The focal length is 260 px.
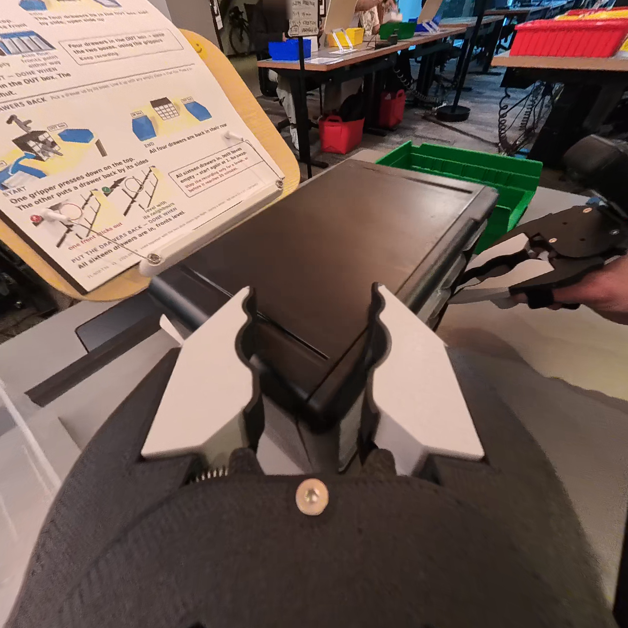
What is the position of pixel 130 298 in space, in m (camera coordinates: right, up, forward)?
(-0.339, 0.029, 0.488)

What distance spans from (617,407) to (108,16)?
29.12 inches

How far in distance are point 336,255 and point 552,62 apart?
1827 mm

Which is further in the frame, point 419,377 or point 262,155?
point 262,155

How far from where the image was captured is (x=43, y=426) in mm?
285

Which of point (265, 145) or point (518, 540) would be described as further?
point (265, 145)

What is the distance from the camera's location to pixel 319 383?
0.405ft

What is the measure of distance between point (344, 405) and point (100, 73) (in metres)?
0.41

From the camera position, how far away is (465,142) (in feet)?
8.77

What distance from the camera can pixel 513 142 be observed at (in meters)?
2.42

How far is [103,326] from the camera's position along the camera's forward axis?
449mm

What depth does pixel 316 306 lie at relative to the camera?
153mm

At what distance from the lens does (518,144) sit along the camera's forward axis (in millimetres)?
2469

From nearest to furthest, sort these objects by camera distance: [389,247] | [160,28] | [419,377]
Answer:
1. [419,377]
2. [389,247]
3. [160,28]

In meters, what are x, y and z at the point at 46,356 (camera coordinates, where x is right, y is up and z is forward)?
(-0.420, -0.067, 0.414)

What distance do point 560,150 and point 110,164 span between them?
9.859 feet

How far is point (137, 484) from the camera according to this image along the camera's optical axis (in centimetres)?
5.4

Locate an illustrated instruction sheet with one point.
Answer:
[112, 136]
